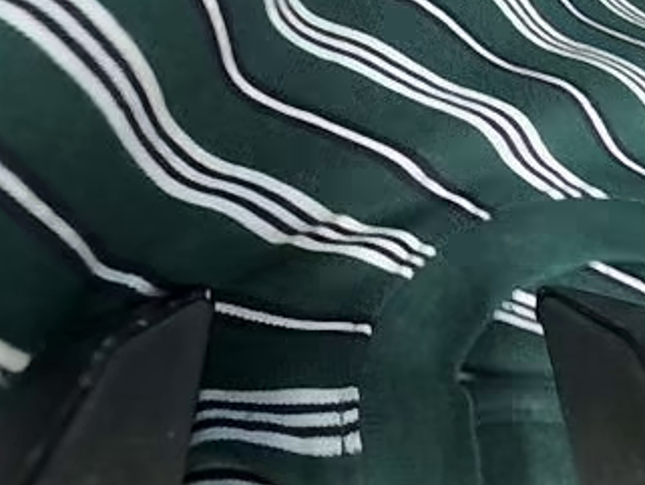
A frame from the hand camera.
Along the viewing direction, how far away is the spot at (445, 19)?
The camera's distance to the spot at (445, 19) comes out to 5.6 inches.
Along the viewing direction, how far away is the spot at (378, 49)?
The camera's distance to the spot at (378, 49) comes out to 5.1 inches.
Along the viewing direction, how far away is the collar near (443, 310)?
The camera's distance to the collar near (443, 310) comes out to 4.6 inches.
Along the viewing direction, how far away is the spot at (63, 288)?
The camera's distance to the spot at (63, 288) comes out to 3.7 inches.
